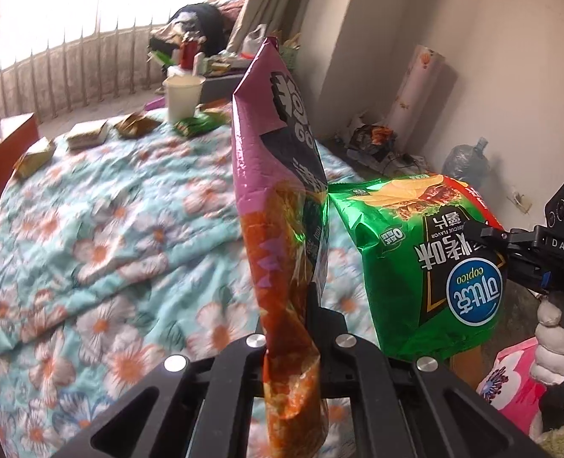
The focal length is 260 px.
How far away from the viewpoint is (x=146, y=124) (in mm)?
402

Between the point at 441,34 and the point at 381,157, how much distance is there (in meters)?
0.965

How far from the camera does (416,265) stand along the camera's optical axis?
186 mm

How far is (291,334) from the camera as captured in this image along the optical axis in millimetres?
73

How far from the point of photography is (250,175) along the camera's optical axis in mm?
76

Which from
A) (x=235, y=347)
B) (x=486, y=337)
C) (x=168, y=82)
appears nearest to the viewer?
(x=235, y=347)

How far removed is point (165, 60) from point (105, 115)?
26.26 inches

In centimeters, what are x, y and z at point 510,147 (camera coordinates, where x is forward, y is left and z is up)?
(105.2, -134.8, 48.9)

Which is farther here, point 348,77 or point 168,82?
point 348,77

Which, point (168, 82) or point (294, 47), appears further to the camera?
point (294, 47)

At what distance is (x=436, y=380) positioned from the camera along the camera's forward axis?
0.191 feet

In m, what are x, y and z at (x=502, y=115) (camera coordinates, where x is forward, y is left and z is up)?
(1.014, -1.282, 0.679)

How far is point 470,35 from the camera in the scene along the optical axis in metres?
0.913

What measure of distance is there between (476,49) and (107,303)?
1882mm

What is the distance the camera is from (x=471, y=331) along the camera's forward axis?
16.6 cm

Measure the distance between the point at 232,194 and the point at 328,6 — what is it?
1328mm

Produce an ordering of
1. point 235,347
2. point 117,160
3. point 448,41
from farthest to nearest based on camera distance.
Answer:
point 448,41
point 117,160
point 235,347

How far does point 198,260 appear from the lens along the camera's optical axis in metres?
0.269

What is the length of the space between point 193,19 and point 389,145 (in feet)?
4.571

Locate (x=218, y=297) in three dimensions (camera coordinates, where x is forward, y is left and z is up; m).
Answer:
(0.246, 0.063, -0.066)

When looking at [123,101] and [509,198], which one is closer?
[509,198]

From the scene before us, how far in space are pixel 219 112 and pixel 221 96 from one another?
2.288 ft

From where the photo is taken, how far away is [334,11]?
97.9cm
